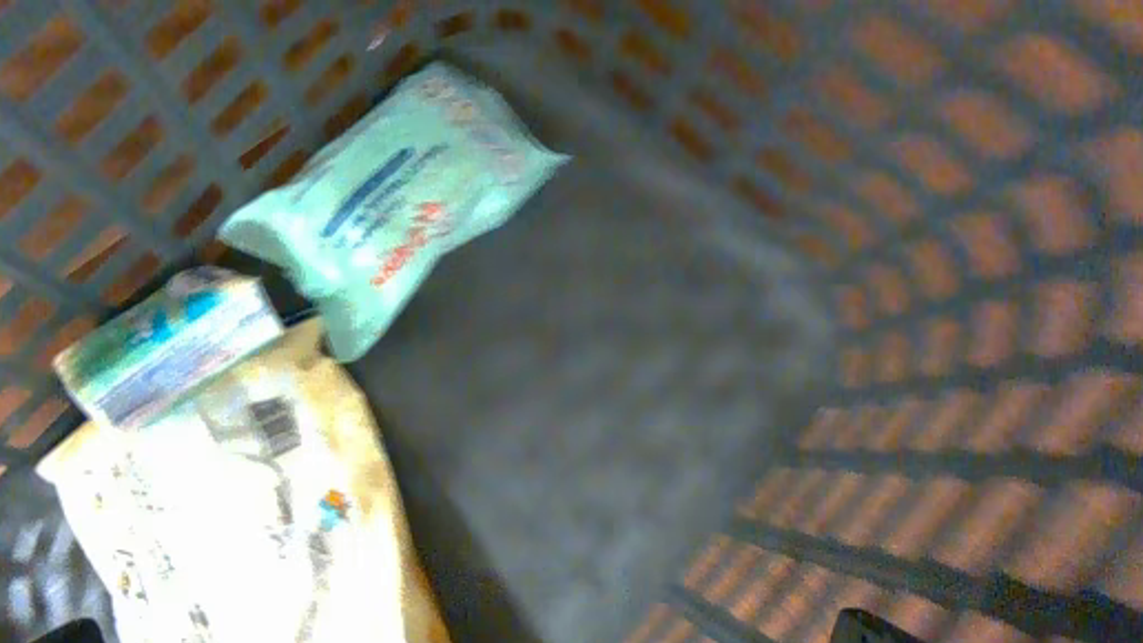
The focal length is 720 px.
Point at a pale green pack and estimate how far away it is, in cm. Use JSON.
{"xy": [419, 180], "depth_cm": 27.9}
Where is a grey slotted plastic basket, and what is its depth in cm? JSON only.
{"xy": [21, 145], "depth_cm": 19.7}
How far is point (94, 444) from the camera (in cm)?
27.9
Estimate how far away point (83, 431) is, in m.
0.284
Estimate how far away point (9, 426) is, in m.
0.274
